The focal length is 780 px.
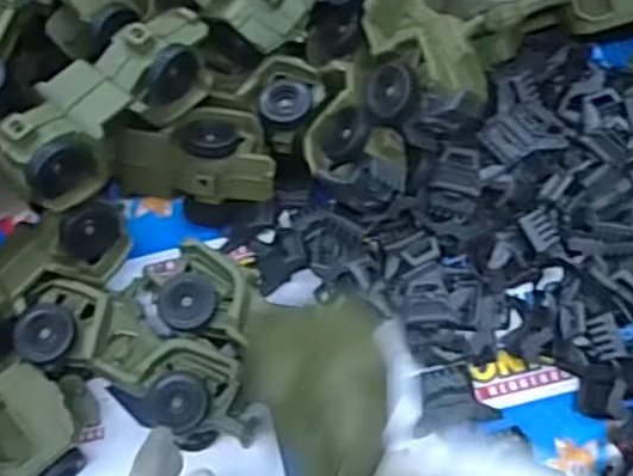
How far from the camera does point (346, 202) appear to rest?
0.618 meters

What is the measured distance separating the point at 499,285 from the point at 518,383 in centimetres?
7.8

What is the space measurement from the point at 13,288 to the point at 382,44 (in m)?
0.342

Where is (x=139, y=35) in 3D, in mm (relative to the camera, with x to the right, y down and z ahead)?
(-133, -151, 579)

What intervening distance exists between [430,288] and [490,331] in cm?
5.7

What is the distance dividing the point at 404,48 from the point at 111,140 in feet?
0.815

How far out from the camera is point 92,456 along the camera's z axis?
59.2cm

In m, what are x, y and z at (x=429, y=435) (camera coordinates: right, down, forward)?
(0.085, 0.149, 0.588)

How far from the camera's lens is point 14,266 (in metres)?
0.592

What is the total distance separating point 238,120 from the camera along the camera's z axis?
2.110 feet

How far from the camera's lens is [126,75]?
22.98 inches

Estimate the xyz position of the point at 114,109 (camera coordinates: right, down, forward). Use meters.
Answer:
(-0.150, -0.095, 0.571)

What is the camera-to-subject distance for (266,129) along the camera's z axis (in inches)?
25.42

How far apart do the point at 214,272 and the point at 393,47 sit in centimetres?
22.1

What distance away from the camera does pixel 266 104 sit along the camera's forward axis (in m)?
0.628

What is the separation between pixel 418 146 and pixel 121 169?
9.68 inches

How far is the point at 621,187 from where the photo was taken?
0.622 meters

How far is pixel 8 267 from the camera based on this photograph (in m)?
0.590
